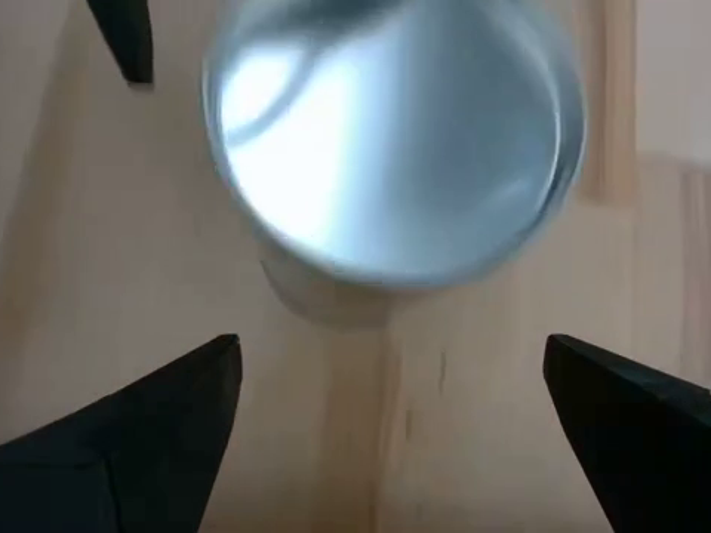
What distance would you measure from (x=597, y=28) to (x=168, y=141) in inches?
7.34

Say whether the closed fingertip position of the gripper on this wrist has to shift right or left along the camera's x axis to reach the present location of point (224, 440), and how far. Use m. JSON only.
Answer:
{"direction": "left", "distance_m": 0.037}

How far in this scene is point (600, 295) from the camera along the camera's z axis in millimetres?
183

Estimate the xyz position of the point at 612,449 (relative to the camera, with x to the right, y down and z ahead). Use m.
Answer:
(0.045, 0.032, 0.083)

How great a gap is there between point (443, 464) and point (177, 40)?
0.19 m

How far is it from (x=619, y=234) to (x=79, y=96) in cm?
21.6

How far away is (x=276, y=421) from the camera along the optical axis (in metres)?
0.16

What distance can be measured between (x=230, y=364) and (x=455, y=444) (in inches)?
4.02

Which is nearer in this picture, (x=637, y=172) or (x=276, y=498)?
(x=276, y=498)

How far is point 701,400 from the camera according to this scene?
0.235 feet

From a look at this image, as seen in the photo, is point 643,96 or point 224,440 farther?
point 643,96

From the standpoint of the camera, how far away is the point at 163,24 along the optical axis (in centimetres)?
18.9

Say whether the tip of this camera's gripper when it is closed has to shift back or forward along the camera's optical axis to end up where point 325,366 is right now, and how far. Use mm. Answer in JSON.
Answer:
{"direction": "forward", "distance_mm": 60}

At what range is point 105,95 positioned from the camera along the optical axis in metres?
0.18

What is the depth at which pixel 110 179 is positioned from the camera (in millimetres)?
176

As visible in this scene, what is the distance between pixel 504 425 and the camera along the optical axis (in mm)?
170

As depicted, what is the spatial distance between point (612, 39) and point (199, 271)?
0.20 m

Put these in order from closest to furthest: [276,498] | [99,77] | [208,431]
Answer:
1. [208,431]
2. [276,498]
3. [99,77]

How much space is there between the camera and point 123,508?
0.202 ft

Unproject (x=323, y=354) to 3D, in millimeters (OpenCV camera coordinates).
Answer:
(-11, 31, 170)

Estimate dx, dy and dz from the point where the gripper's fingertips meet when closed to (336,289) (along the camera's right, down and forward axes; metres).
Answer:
(-0.017, -0.011, 0.066)

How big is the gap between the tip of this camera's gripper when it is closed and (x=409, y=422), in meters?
0.07

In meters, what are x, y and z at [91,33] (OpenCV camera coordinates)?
(-0.103, -0.091, 0.186)

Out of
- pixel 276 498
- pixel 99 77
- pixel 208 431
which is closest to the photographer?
pixel 208 431

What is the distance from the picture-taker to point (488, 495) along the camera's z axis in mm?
165

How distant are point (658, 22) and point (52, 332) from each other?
0.904ft
